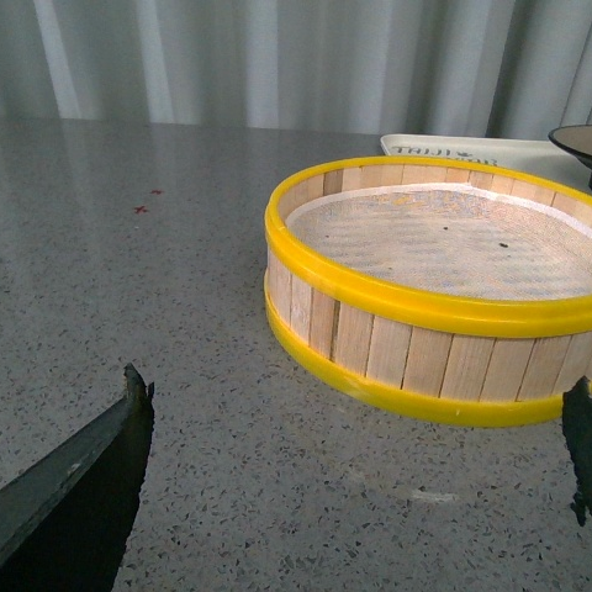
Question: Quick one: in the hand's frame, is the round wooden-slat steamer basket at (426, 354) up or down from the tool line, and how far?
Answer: The TCP, moving up or down in the gripper's own frame to center on the round wooden-slat steamer basket at (426, 354), needs to go 58 mm down.

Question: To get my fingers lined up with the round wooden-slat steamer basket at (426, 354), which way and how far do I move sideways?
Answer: Relative to the jaws, the side-to-side position of the round wooden-slat steamer basket at (426, 354) is 42 mm to the right.

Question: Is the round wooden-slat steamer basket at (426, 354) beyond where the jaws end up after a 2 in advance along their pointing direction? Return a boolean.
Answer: true

